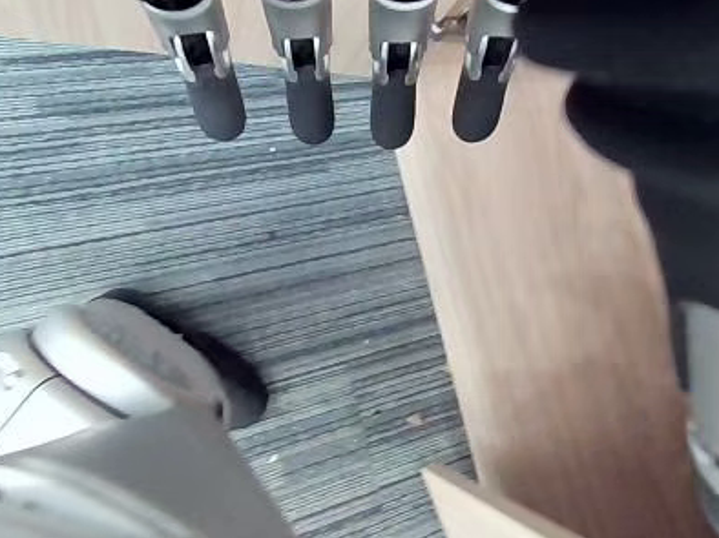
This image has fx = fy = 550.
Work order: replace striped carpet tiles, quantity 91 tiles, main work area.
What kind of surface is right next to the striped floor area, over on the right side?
A pale wooden surface

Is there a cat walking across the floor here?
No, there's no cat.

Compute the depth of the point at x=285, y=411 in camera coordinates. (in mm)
585

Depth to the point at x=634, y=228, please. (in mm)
658

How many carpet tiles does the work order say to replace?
91 tiles

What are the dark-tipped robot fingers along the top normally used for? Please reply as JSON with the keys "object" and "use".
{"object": "robot fingers", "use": "gripping and holding things"}

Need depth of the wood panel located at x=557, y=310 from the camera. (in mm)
616

